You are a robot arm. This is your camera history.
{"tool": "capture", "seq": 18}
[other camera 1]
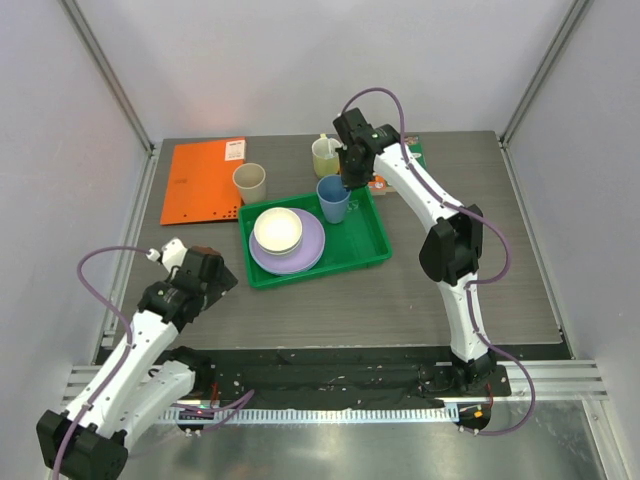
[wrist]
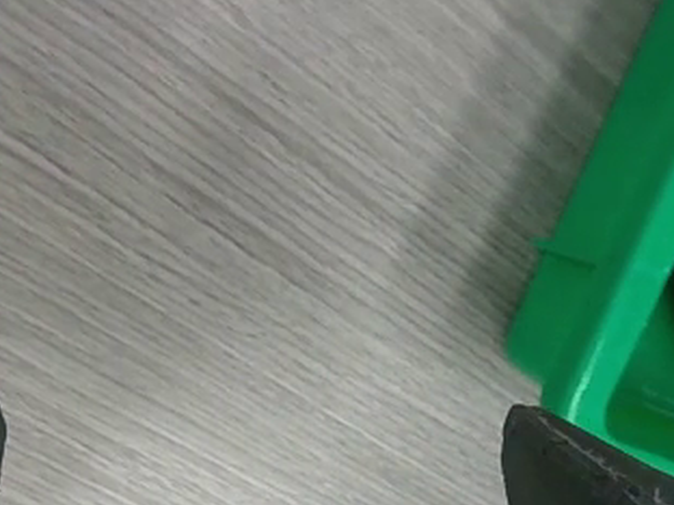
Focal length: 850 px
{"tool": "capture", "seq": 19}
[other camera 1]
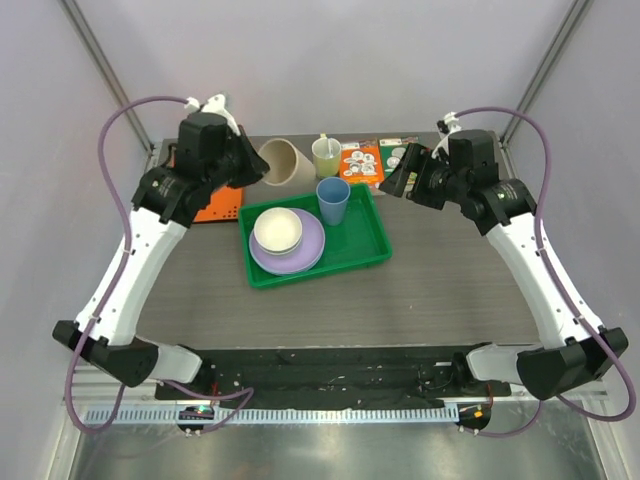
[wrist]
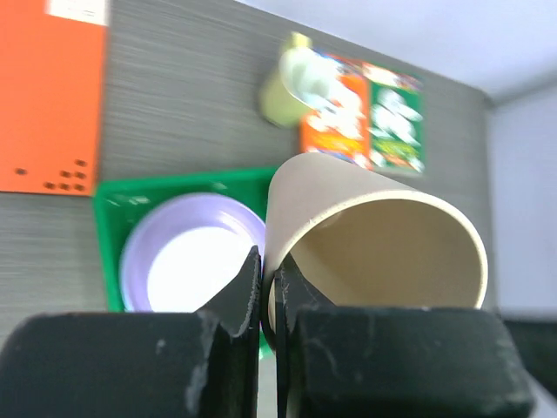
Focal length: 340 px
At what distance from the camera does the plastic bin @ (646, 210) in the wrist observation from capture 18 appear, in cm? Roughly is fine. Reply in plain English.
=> The plastic bin @ (646, 210) in the wrist observation from capture 18 is at a depth of 20 cm.
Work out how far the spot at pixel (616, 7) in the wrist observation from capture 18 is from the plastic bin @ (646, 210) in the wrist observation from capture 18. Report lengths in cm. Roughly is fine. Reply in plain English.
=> The direct distance between the spot at pixel (616, 7) in the wrist observation from capture 18 and the plastic bin @ (646, 210) in the wrist observation from capture 18 works out to 8 cm.
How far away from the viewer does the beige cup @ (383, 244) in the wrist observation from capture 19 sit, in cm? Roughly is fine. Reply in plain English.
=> Relative to the camera, the beige cup @ (383, 244) in the wrist observation from capture 19 sits at a depth of 19 cm.
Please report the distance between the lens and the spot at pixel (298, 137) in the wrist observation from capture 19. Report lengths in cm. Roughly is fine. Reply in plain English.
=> The spot at pixel (298, 137) in the wrist observation from capture 19 has a depth from the camera of 57 cm.
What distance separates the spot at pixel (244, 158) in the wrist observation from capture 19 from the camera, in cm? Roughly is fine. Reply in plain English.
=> By my estimate, the spot at pixel (244, 158) in the wrist observation from capture 19 is 52 cm from the camera.
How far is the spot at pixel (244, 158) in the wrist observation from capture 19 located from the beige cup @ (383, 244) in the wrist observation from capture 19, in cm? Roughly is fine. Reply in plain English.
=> The spot at pixel (244, 158) in the wrist observation from capture 19 and the beige cup @ (383, 244) in the wrist observation from capture 19 sit about 37 cm from each other.
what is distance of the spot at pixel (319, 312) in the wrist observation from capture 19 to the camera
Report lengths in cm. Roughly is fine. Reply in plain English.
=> Seen from the camera, the spot at pixel (319, 312) in the wrist observation from capture 19 lies at a depth of 3 cm.
